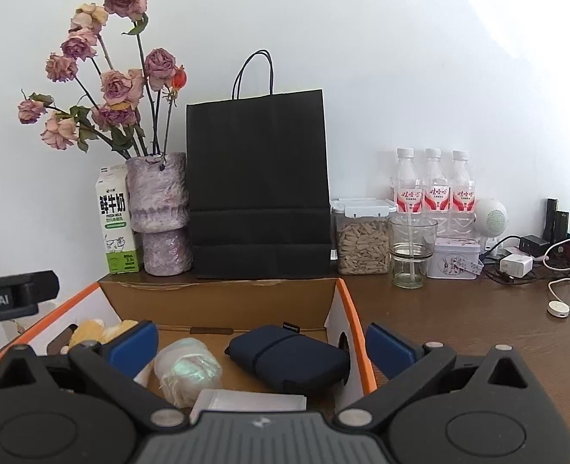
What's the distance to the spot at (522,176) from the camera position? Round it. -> Somewhere near 59 centimetres.
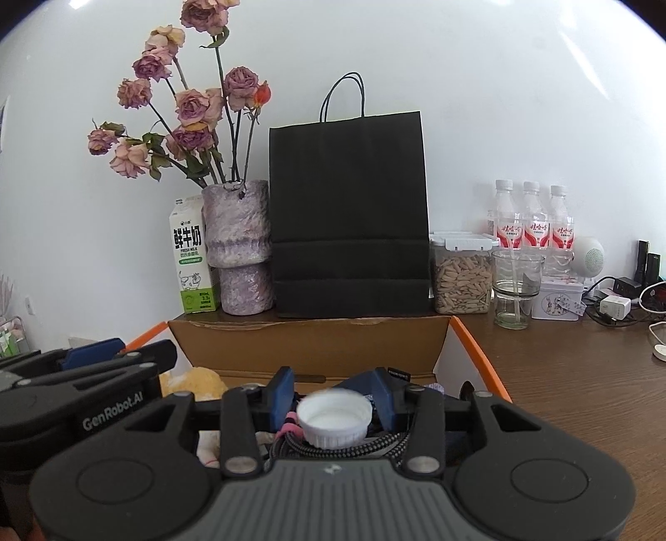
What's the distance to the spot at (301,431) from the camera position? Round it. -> Somewhere near 18 centimetres.
